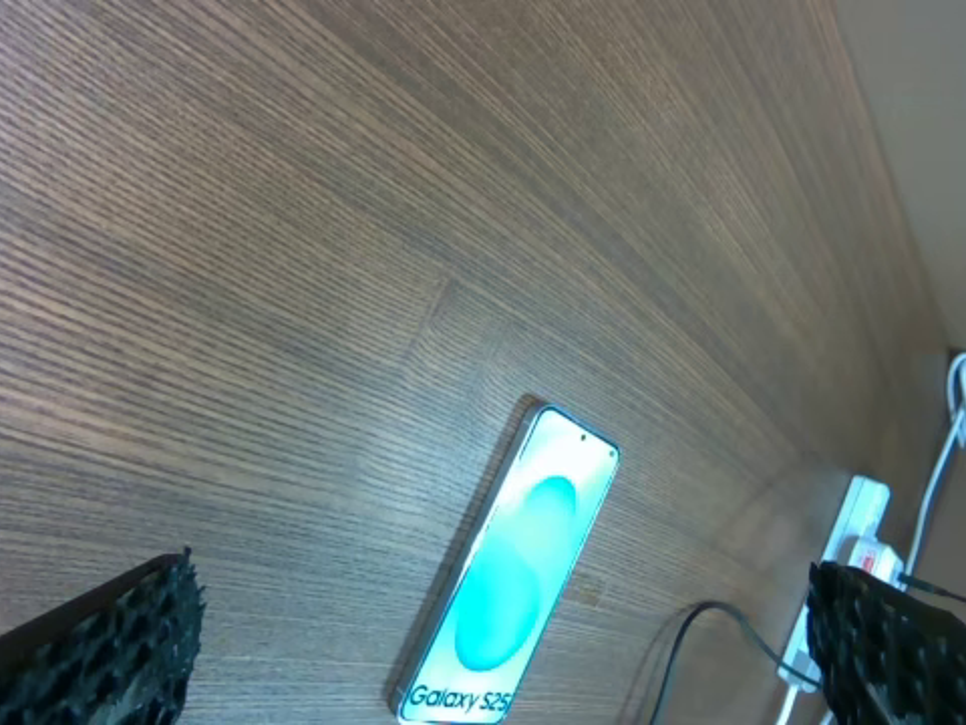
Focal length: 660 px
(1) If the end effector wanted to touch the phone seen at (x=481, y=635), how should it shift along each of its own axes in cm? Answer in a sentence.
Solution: In gripper coordinates, the offset from the fingertips to the phone is 1.5 cm left, 16.3 cm down and 13.5 cm forward.
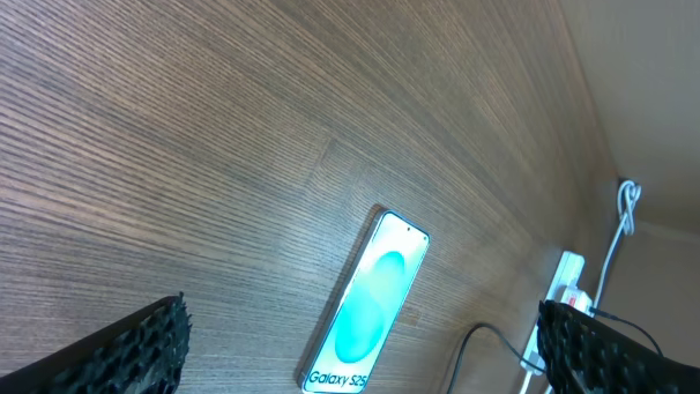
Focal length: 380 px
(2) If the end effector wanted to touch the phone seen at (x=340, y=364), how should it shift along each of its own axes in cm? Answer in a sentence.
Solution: In gripper coordinates, the offset from the fingertips to the phone is 2.3 cm left, 17.6 cm down and 12.6 cm forward.
